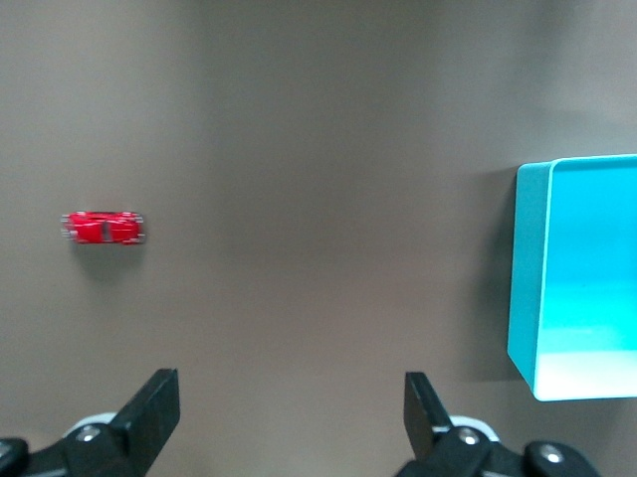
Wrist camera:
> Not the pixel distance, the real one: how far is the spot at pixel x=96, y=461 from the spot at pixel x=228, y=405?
51.9 centimetres
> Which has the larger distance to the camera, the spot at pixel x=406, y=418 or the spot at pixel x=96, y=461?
the spot at pixel x=406, y=418
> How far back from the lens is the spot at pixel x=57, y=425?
57.7 centimetres
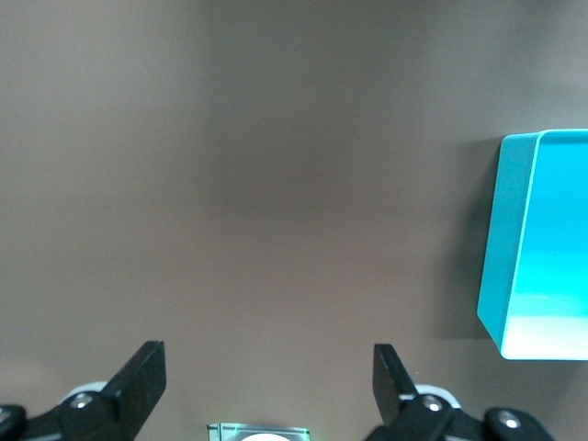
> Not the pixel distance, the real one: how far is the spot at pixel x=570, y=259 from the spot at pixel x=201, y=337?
57.0 centimetres
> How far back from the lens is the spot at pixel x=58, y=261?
53.6 centimetres
